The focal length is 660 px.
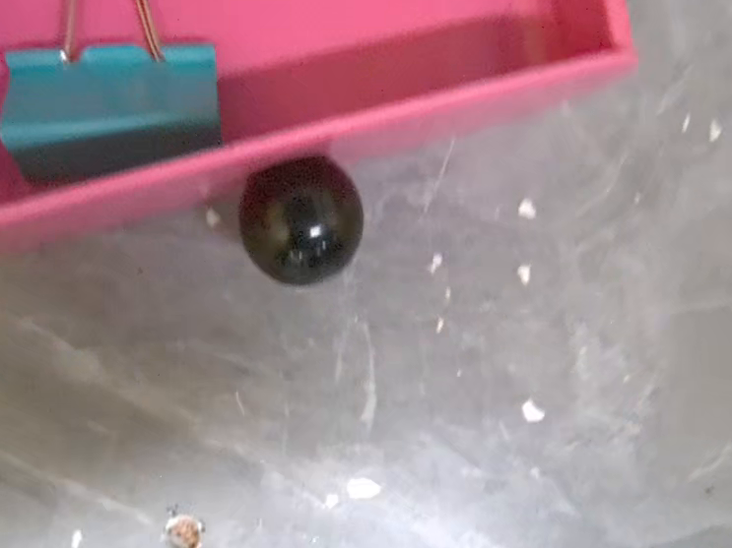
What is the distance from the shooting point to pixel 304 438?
183mm

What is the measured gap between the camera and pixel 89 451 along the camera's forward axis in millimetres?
172

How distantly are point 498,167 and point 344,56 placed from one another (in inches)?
2.12

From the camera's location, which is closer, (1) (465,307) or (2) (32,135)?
(2) (32,135)

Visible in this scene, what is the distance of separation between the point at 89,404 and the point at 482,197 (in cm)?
12.5

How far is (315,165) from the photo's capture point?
0.157 m

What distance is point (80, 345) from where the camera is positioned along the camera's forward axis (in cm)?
17.4

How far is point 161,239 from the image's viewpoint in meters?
0.181

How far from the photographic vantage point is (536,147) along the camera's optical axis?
0.670 ft

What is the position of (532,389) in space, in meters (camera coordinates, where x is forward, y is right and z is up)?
(0.197, 0.049, -0.033)

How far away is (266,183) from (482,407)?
8.9 cm

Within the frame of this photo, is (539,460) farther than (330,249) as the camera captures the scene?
Yes

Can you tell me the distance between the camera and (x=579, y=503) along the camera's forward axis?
0.644ft

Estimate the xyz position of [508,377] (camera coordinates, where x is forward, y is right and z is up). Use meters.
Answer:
(0.196, 0.042, -0.029)

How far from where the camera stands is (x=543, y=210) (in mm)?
203

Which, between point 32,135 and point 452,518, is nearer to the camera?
point 32,135

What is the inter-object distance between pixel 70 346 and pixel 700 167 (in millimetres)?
193

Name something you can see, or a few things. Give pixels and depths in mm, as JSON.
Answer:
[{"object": "black knob", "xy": [299, 219], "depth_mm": 153}]
